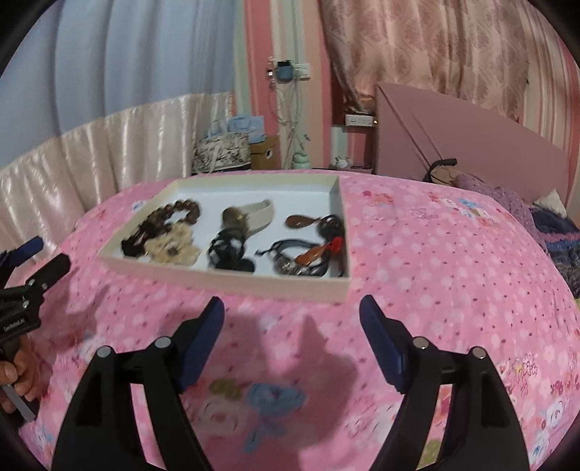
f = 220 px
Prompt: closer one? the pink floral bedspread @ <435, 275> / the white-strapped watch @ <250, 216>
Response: That's the pink floral bedspread.

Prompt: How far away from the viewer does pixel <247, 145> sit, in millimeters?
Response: It's 886 mm away.

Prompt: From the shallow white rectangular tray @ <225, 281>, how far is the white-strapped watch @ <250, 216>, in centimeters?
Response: The distance is about 9.6 cm.

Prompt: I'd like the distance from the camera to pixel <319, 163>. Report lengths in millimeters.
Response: 1223 mm.

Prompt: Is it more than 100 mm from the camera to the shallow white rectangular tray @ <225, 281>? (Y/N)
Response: Y

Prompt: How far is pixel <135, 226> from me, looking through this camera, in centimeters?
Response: That's 30.6 cm.

